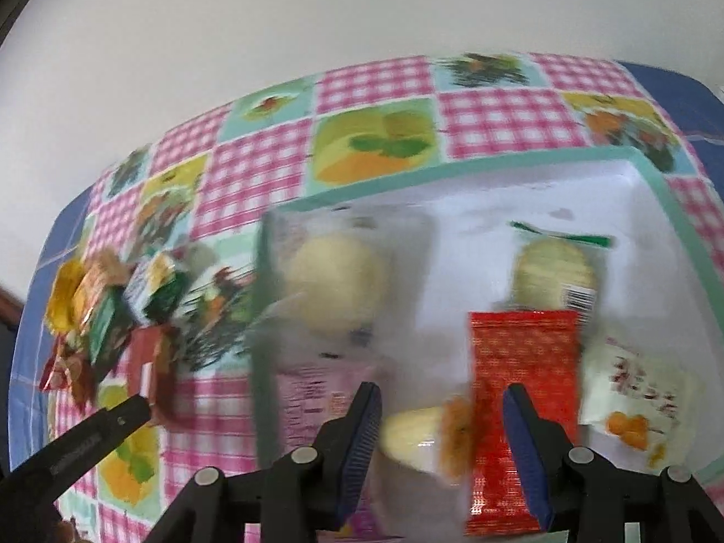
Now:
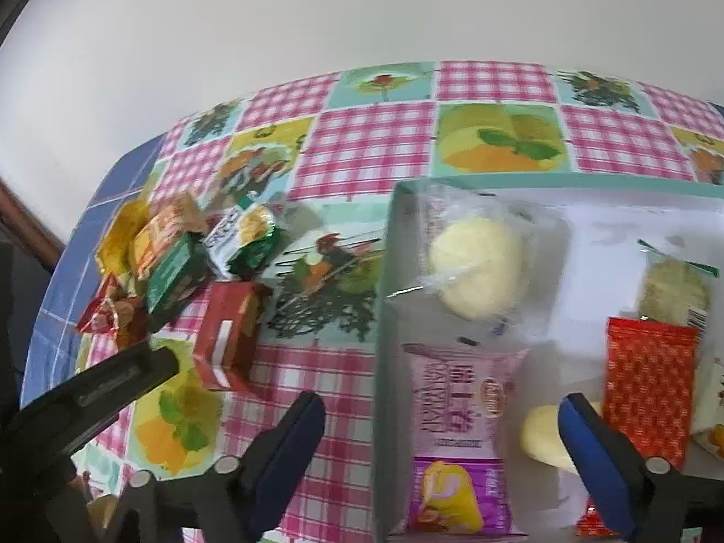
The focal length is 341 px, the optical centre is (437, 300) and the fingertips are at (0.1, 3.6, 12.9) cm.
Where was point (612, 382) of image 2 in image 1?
[477, 380]
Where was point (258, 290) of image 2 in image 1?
[167, 331]
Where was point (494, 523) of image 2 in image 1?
[364, 527]
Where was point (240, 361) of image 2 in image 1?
[160, 398]
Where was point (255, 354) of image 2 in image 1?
[175, 389]
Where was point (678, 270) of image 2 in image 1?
[553, 249]
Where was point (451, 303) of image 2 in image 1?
[305, 323]
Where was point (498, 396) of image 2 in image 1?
[344, 408]
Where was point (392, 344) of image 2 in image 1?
[267, 367]
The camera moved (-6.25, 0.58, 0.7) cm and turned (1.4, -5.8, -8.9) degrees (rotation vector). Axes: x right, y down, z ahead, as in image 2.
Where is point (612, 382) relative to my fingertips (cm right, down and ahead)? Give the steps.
Match in image 1: (477, 380)
Lens distortion: too large to triangulate
Estimated depth ≈ 15.9 cm
Right of the camera ≈ 9.2 cm
Down from the camera ≈ 4.3 cm
Offset = (right, down, depth) − fingertips = (9.2, 4.3, 15.9) − (0.1, 3.6, 12.9) = (9.1, 0.7, 3.0) cm
Would closing now pinch that exact spot? no
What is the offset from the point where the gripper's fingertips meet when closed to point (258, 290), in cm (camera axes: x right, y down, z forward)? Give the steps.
Match in image 1: (167, 331)
Lens distortion: too large to triangulate
Estimated depth ≈ 20.8 cm
Right of the camera ≈ -12.1 cm
Down from the camera ≈ -0.7 cm
Offset = (right, down, depth) − fingertips = (-12.1, -0.7, 20.8) − (0.1, 3.6, 12.9) = (-12.2, -4.3, 7.9) cm
Would closing now pinch that exact spot? no
